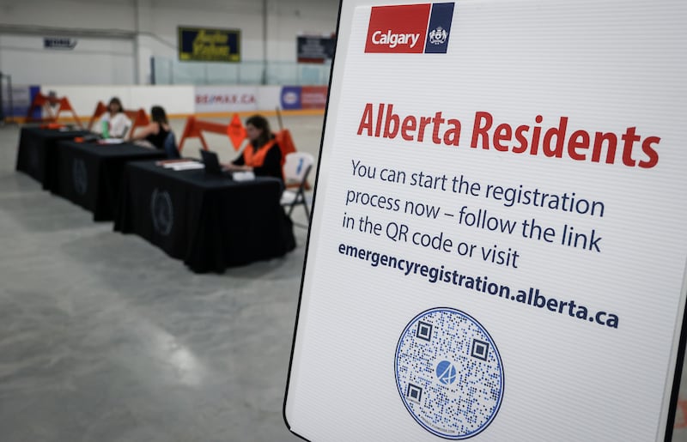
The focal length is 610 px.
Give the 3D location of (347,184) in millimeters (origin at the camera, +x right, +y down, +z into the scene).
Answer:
(9, -83, 1380)

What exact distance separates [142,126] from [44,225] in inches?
164

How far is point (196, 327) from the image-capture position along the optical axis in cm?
371

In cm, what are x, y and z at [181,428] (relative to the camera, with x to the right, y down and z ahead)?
(-70, 90, 266)

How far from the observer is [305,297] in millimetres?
1438

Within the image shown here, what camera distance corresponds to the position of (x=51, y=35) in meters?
16.0

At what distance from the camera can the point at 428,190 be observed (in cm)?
126

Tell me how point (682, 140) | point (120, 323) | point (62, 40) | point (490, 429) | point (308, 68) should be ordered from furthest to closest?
point (308, 68) → point (62, 40) → point (120, 323) → point (490, 429) → point (682, 140)

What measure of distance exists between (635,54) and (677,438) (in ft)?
7.42

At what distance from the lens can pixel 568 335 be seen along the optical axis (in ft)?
3.60

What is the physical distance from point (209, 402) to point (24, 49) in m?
15.5

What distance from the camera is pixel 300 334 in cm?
144

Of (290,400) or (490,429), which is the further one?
(290,400)

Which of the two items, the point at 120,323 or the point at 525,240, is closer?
the point at 525,240

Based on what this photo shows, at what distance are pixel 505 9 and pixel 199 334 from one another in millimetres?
2918

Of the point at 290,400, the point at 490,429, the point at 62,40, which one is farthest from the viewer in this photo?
the point at 62,40

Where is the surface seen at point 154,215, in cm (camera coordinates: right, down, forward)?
(-159, -4, 515)

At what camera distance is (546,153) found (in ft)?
3.64

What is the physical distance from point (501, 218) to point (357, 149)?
0.37m

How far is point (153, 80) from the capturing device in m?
16.7

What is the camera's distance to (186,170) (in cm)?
512

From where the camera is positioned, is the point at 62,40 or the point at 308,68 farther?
the point at 308,68

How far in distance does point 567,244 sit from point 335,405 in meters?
0.63
